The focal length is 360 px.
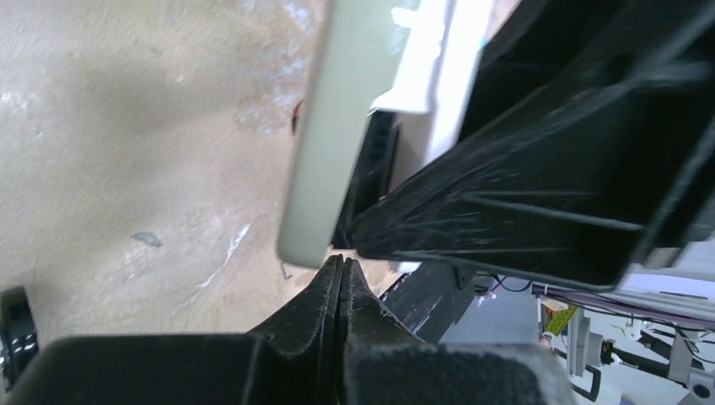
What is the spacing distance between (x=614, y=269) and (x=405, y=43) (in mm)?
86

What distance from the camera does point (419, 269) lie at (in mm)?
389

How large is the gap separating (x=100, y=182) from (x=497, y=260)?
0.547 ft

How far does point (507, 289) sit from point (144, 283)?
0.60 m

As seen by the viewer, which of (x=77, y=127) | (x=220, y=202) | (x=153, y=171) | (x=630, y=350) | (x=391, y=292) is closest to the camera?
(x=77, y=127)

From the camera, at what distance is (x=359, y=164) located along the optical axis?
11.3 cm

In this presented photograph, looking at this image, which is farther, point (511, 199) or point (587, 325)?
point (587, 325)

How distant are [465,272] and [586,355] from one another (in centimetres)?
113.0

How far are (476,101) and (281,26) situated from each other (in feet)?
0.52

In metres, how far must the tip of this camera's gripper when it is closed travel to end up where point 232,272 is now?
0.10

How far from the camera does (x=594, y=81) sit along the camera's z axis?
0.08m

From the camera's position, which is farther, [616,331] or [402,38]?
[616,331]

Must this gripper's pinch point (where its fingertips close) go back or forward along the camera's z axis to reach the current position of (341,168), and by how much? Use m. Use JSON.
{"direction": "back", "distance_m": 0.048}

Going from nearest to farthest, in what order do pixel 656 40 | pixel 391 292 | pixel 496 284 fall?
pixel 656 40 < pixel 391 292 < pixel 496 284

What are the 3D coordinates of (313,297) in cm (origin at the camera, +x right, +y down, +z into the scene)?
(-1.4, 2.5, 9.9)

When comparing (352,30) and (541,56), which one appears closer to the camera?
(352,30)

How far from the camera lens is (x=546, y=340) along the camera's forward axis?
2.946ft

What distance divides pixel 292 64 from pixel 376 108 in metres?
0.17

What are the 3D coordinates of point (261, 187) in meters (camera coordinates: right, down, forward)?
(-0.063, -0.011, 0.226)

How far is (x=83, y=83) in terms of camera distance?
15.1 cm

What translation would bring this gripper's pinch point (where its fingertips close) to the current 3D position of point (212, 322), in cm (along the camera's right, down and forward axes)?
(-7.8, 4.3, 5.9)

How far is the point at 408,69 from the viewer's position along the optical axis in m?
0.09

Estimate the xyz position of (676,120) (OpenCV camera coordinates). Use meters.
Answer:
(0.075, -0.020, 0.085)

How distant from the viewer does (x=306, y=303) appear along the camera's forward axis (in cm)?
9.5

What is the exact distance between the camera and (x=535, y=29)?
11.6cm

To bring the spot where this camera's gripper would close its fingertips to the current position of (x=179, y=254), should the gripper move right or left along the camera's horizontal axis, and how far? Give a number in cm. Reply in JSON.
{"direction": "left", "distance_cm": 8.8}

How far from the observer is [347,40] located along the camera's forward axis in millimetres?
85
